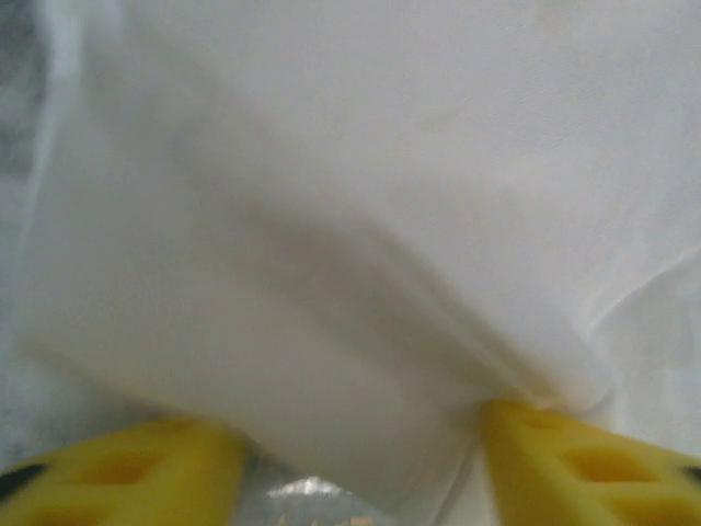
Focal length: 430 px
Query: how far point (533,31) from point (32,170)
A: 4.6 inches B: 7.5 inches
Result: A
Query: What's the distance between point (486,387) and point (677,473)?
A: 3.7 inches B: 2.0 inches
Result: B
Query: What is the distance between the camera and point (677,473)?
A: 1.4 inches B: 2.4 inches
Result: B
